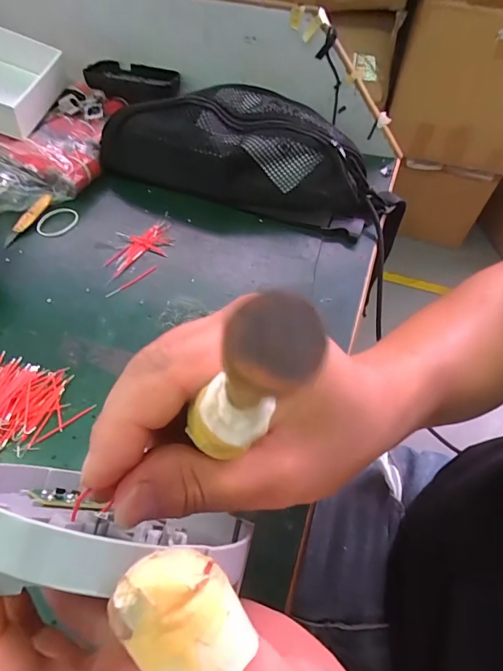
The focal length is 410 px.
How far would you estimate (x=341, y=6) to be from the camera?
1.06 metres

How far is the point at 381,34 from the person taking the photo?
1063mm

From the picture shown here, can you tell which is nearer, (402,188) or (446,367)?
(446,367)

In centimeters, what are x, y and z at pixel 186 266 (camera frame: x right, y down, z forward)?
(-6.2, -6.5, 38.5)

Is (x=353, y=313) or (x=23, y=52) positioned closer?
(x=353, y=313)

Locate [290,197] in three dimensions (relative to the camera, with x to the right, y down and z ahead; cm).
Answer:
(4.1, -14.4, 42.1)

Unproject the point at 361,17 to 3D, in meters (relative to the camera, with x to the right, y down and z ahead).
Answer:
(0.292, -0.846, 1.077)

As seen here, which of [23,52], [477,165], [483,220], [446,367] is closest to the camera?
[446,367]

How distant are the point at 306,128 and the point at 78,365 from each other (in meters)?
0.31

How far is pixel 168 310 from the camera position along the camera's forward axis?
1.174 feet

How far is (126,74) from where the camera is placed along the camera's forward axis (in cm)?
50.7

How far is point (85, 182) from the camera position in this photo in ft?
1.43

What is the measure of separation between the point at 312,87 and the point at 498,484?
436 mm

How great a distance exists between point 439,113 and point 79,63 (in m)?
0.91

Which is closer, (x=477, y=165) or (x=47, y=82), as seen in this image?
(x=47, y=82)

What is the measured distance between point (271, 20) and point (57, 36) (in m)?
0.28

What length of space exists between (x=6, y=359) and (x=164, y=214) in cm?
21.3

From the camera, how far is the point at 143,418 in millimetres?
125

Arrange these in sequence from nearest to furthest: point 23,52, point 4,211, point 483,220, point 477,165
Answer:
point 4,211, point 23,52, point 477,165, point 483,220

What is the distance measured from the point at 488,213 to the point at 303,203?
126.7cm

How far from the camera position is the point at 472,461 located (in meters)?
0.36

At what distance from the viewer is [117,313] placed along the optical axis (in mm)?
357

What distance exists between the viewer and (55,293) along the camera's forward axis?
14.35 inches
